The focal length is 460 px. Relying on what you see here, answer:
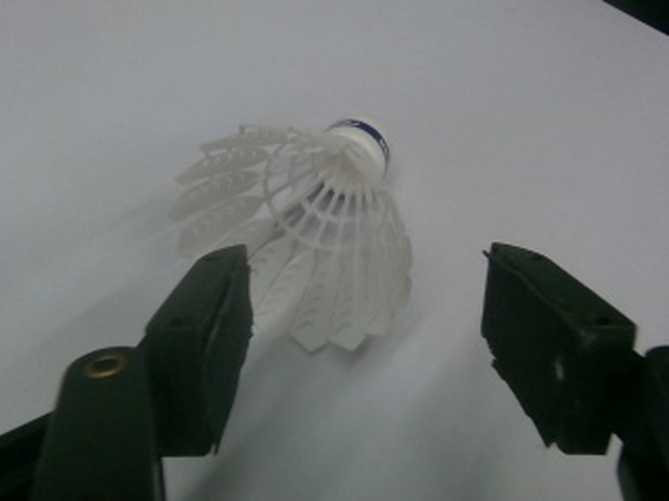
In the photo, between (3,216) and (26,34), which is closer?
(3,216)

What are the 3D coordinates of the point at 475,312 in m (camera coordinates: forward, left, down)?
(0.150, -0.046, 0.020)

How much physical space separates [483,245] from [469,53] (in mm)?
123

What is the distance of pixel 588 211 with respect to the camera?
7.30 inches

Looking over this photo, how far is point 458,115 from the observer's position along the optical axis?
0.676ft

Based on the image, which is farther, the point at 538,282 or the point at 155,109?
the point at 155,109

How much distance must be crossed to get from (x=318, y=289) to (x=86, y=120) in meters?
0.109

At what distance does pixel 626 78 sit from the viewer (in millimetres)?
248

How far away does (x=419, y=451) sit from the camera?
0.400ft

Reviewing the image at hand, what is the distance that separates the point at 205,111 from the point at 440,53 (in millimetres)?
125

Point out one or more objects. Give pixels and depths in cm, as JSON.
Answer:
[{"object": "white feather shuttlecock", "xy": [331, 236], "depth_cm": 15.5}]

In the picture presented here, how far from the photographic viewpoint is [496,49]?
0.243m

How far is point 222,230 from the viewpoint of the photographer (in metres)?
0.138

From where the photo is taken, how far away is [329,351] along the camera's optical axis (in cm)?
13.3

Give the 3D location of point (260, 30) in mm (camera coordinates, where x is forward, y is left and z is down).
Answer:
(217, 36, -106)

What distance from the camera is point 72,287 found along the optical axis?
0.426 ft

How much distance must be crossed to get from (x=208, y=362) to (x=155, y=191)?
100 mm

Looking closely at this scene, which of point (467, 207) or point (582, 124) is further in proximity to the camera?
point (582, 124)
